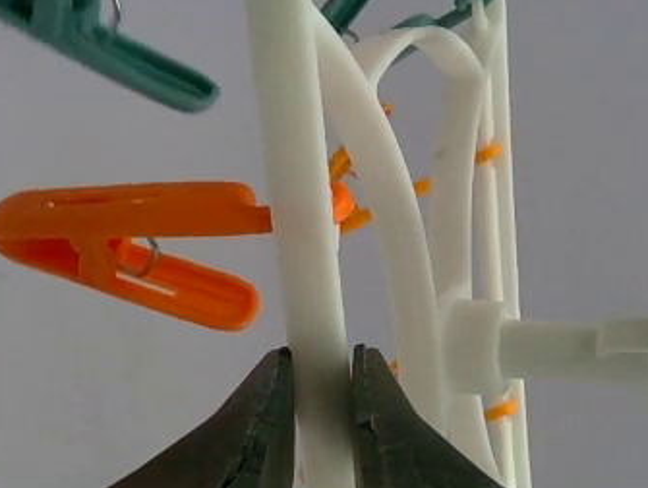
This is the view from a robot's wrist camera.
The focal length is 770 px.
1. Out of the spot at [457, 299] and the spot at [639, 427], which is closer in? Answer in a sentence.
The spot at [457, 299] is in front.
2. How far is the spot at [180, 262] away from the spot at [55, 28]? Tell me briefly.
5.2 cm or so.
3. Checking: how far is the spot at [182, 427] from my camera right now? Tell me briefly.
About 49.9 cm.
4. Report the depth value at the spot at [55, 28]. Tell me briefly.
About 14.4 cm from the camera.
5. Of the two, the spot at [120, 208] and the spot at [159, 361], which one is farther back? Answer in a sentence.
The farther one is the spot at [159, 361].
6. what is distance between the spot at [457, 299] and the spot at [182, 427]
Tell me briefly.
Around 34.7 cm, point to point.
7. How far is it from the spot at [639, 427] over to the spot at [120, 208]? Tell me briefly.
About 34.5 cm apart.
